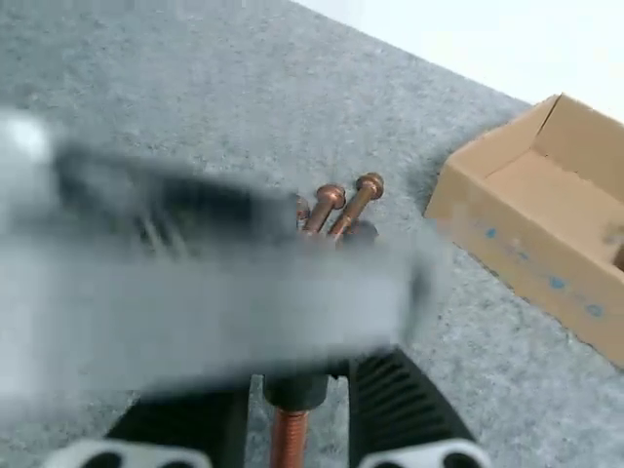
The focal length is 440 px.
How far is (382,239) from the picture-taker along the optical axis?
0.916ft

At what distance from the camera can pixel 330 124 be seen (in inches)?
14.18

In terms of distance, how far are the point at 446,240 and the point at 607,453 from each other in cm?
13.9

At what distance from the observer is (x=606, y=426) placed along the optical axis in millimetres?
212

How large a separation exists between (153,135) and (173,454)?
0.954 ft

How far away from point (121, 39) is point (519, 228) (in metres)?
0.39

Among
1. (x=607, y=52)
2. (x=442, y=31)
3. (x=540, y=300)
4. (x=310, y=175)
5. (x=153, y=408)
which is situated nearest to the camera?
(x=153, y=408)

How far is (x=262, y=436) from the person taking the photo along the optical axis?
19.1cm

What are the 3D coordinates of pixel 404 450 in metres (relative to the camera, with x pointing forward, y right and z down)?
(0.076, 0.014, 0.037)

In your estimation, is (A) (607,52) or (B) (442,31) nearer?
(A) (607,52)

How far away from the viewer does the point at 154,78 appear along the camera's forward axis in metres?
0.38

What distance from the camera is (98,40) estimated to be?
409 mm

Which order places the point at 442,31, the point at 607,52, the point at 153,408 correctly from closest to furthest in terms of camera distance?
the point at 153,408, the point at 607,52, the point at 442,31

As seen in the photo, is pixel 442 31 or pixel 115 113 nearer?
pixel 115 113

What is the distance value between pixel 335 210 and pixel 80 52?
0.934 feet

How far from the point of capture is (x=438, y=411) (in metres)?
0.09

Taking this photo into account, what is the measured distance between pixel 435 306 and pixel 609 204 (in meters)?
0.18

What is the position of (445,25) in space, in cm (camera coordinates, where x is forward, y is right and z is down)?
(43.8, 12.0, -20.7)

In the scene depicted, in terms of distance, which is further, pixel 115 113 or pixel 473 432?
pixel 115 113

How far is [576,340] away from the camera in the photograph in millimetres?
244

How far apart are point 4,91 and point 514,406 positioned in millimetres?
409

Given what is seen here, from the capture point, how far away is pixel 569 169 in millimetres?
354

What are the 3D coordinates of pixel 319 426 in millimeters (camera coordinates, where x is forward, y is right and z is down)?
(196, -2, 85)
